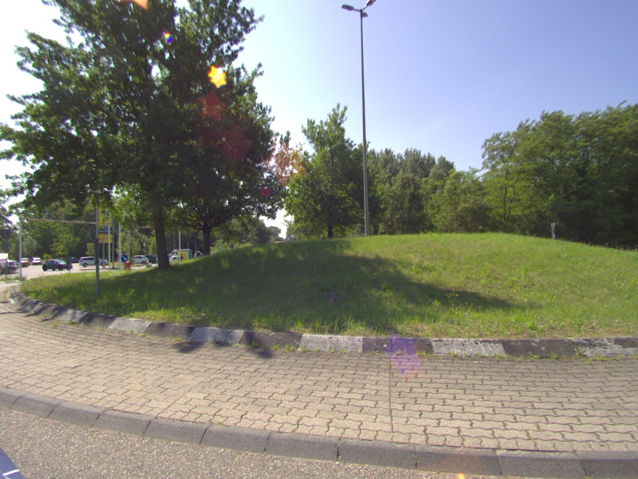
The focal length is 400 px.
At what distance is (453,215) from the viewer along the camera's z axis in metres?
35.3

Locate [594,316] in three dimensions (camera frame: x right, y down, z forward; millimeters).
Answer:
(3836, 1042, 5818)

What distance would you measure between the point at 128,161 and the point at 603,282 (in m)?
11.0

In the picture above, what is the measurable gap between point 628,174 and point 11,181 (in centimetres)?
4852

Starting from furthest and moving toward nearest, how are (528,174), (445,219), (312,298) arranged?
(528,174)
(445,219)
(312,298)

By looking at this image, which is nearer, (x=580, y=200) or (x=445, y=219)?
(x=445, y=219)

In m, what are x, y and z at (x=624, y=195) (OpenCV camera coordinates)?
(29.61, -4.20, 40.69)

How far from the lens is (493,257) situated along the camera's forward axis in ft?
33.3

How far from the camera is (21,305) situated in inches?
307

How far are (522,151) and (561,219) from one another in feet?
23.9

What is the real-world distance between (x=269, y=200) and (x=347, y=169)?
679 cm

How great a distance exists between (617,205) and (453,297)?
1919 inches

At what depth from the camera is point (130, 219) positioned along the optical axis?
18289 mm

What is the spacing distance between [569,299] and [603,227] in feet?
130

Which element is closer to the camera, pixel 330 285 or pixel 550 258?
pixel 330 285

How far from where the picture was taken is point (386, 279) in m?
8.73

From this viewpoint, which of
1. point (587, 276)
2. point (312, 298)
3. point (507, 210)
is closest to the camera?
point (312, 298)

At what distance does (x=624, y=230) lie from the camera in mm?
41669

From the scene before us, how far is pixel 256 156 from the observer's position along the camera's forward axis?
12.5 m

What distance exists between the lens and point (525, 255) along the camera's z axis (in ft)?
33.3

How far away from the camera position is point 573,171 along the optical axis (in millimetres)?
43563

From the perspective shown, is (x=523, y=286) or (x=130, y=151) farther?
(x=130, y=151)

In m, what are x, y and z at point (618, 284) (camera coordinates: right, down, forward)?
(5.98, 0.88, 8.37)
